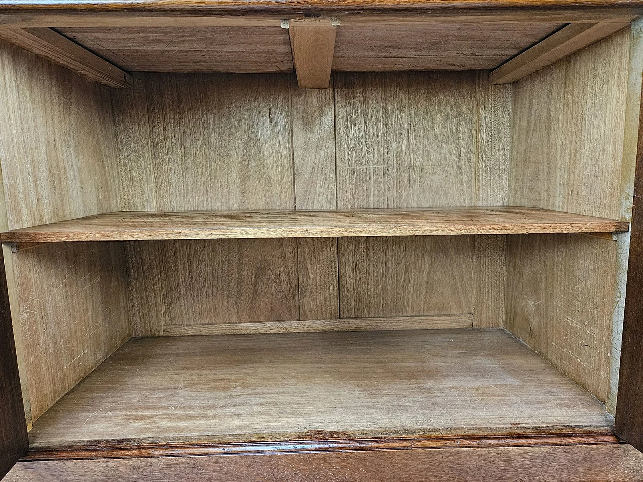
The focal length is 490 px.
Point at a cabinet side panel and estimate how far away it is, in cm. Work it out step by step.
Location: (574, 183)
Edge pixels: (569, 373), (579, 52)
Apparent span = sqrt((579 - 569)^2 + (373 - 52)^2) = 321 px
True span ≈ 60.9 cm
Depth = focal length * true span / apparent span = 490 * 60.9 / 321 = 93.0 cm
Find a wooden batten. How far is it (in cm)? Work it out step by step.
Location: (327, 326)
Edge pixels: (163, 331), (471, 321)
Apparent span = sqrt((471 - 163)^2 + (331 - 321)^2) = 308 px
True span ≈ 77.3 cm
Depth = focal length * true span / apparent span = 490 * 77.3 / 308 = 123.0 cm
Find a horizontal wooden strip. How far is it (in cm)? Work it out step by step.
Location: (310, 445)
Edge pixels: (22, 459), (616, 441)
Apparent span = sqrt((616 - 22)^2 + (459 - 441)^2) = 594 px
True span ≈ 95.0 cm
Depth = focal length * true span / apparent span = 490 * 95.0 / 594 = 78.4 cm
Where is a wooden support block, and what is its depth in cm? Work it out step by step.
Location: (553, 49)
Edge pixels: (489, 80), (627, 20)
Apparent span = sqrt((627 - 489)^2 + (80 - 20)^2) = 150 px
True span ≈ 27.6 cm
Depth = focal length * true span / apparent span = 490 * 27.6 / 150 = 90.2 cm
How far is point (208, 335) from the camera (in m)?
1.22
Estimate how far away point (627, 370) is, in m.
0.80
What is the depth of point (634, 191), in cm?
77.8
